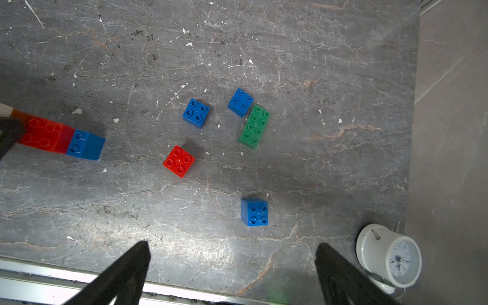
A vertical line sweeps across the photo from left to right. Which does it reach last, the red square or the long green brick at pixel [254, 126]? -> The long green brick
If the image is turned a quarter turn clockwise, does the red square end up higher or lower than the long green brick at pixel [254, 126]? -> Higher
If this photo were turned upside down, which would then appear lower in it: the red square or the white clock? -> The red square
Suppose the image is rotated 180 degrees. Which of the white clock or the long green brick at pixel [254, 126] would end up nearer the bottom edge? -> The long green brick
